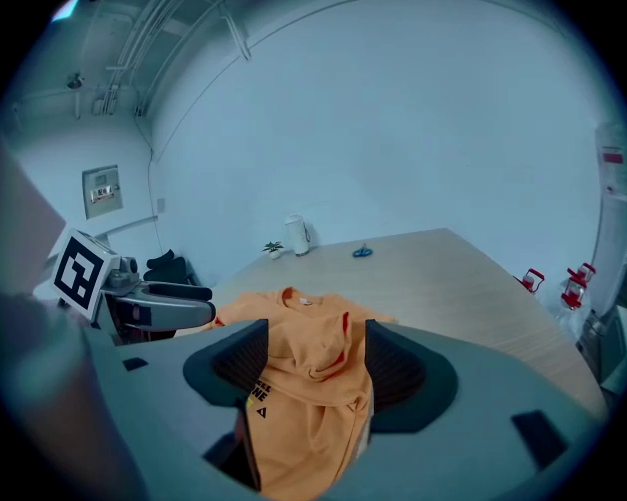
camera-nearest of the surface at (210, 143) and the surface at (340, 176): the surface at (340, 176)
Euclidean the surface at (340, 176)–the surface at (406, 222): 35 centimetres
the surface at (406, 222) range from camera: 60 centimetres
the surface at (425, 237) depth from viewpoint: 51 centimetres
camera range to the surface at (287, 353): 21 centimetres
